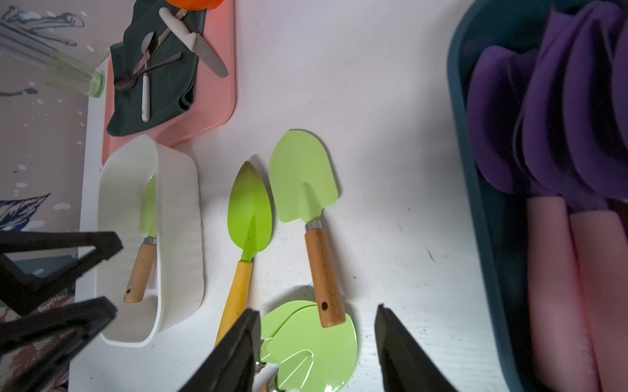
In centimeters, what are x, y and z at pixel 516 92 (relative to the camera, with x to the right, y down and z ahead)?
(13.4, -6.3, 14.5)

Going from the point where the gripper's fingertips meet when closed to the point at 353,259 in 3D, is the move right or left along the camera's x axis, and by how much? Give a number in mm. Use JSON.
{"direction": "right", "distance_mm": 38}

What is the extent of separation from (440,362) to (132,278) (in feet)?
1.276

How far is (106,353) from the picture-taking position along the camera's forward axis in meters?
0.399

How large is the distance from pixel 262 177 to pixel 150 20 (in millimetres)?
416

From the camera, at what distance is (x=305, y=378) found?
0.220m

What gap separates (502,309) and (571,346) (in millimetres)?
46

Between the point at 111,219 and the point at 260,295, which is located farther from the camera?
the point at 111,219

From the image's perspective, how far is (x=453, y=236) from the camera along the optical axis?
18.0 cm

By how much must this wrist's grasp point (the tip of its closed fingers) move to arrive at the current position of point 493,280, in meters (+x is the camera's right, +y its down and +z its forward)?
(0.092, -0.009, 0.018)

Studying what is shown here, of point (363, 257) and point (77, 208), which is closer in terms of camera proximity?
point (363, 257)

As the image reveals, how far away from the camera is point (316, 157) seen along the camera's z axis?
242 mm

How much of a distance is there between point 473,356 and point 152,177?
0.467 meters

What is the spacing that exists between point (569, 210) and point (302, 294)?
0.216 meters

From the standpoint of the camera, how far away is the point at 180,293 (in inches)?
10.25

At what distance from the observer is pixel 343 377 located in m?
0.204

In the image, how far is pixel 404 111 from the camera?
207 mm

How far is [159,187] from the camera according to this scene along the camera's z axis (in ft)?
0.857

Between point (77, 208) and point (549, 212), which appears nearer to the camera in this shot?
point (549, 212)

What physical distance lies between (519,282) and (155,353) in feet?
1.506

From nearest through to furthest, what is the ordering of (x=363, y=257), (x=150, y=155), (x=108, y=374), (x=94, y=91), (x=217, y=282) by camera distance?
(x=363, y=257) → (x=217, y=282) → (x=150, y=155) → (x=108, y=374) → (x=94, y=91)

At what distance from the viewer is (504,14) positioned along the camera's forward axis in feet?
0.461

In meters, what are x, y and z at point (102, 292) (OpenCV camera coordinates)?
(-0.292, 0.128, 0.304)

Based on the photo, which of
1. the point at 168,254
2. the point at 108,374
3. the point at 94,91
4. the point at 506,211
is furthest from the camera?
the point at 94,91

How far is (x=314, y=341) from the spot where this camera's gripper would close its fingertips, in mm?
150

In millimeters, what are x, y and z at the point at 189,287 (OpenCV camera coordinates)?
(-154, 109, 272)

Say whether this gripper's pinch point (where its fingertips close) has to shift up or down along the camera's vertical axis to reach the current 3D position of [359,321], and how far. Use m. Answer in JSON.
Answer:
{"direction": "down", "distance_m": 0.062}
